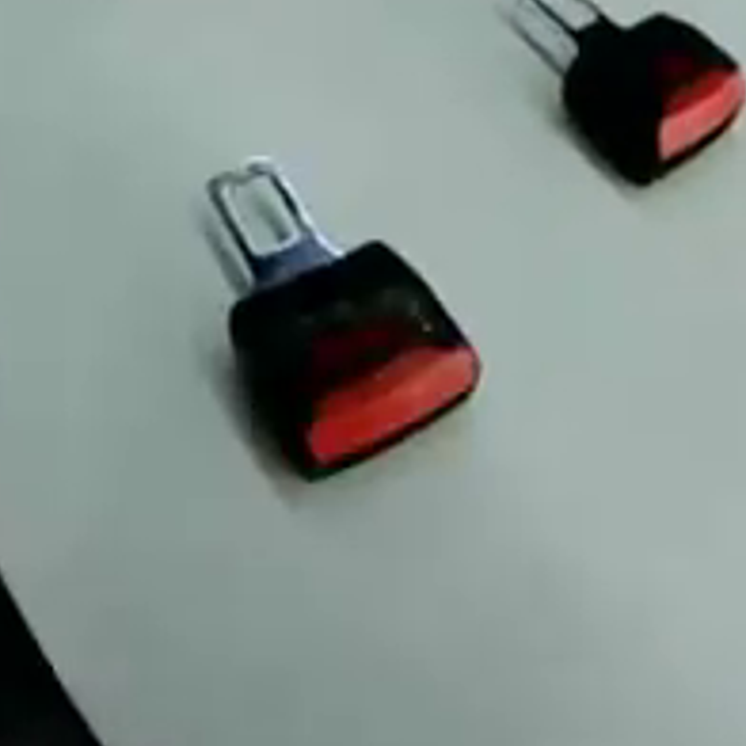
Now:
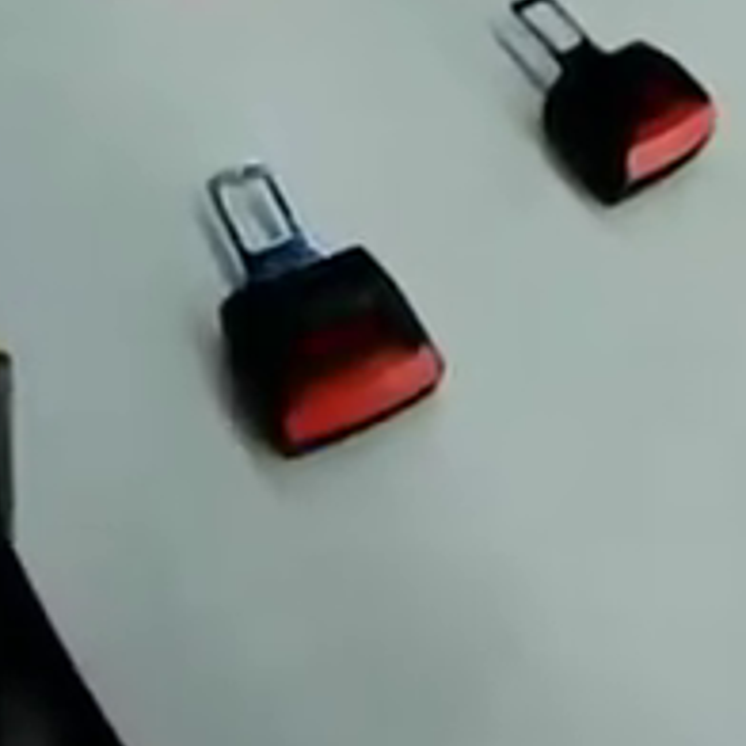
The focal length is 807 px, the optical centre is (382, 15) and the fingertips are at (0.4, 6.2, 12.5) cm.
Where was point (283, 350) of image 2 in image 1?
[300, 361]
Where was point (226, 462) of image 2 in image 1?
[245, 487]
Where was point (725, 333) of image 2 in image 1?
out of view
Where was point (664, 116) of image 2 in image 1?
[691, 89]
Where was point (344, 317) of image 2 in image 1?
[367, 322]
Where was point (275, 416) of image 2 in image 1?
[296, 434]
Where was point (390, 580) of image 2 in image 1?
[435, 605]
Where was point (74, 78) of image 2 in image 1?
[59, 82]
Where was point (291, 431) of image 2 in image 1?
[314, 450]
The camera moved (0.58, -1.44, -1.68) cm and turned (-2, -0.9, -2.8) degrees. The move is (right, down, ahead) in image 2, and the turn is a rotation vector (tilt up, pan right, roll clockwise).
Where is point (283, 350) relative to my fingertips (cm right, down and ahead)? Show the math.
In image 1: (300, 361)
Lens distortion: too large to triangulate
Estimated depth ≈ 19.2 cm
Right of the camera ≈ -2.5 cm
Down from the camera ≈ 8.6 cm
Offset = (right, down, depth) - fingertips = (-2.5, 8.6, 19.2) - (0.4, 6.2, 12.5) = (-2.9, 2.4, 6.7) cm
Is that point where the fingertips would close? no
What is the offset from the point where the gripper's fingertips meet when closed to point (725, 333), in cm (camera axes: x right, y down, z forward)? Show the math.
In image 1: out of view, so can't triangulate
Estimated depth ≈ 23.0 cm
Right of the camera ≈ 11.1 cm
Down from the camera ≈ 10.3 cm
Offset = (right, down, depth) - fingertips = (11.1, 10.3, 23.0) - (0.4, 6.2, 12.5) = (10.7, 4.1, 10.5) cm
Is that point where the fingertips would close? no
